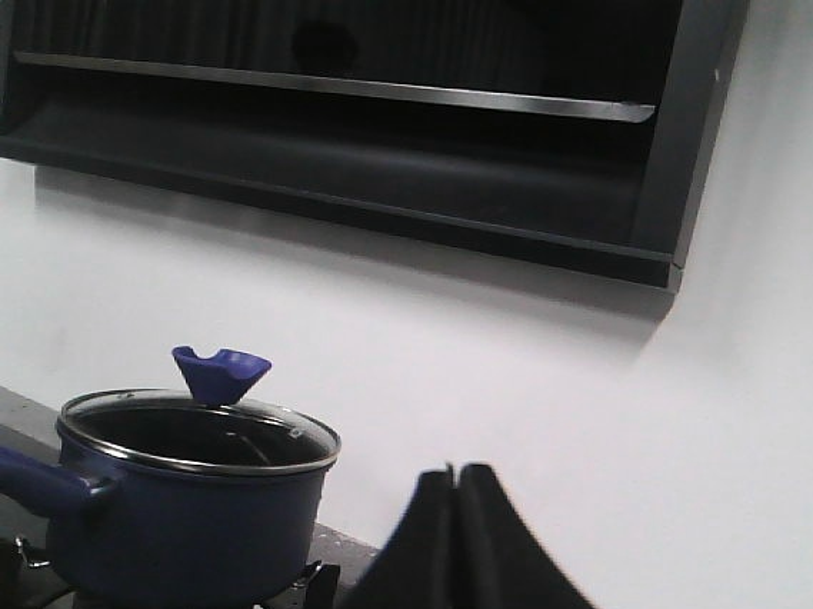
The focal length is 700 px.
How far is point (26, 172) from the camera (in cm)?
96.9
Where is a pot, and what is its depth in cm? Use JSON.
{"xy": [179, 499], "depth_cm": 37.9}
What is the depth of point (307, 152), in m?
0.709
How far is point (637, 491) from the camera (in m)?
0.589
